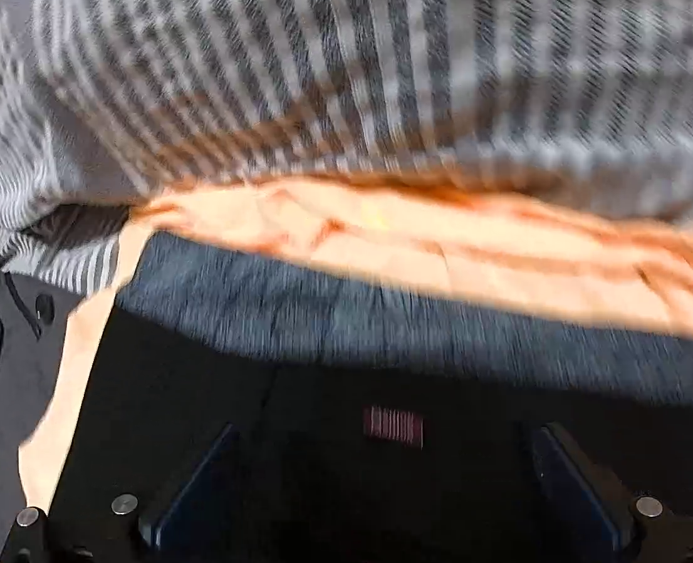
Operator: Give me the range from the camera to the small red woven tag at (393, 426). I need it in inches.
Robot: 4.8
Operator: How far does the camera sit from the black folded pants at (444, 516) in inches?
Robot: 4.0
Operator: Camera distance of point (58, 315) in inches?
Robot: 6.8
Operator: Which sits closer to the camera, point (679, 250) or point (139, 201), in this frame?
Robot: point (679, 250)
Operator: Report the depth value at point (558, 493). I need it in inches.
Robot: 3.1
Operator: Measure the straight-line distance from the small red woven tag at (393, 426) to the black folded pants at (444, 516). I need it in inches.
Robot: 1.4
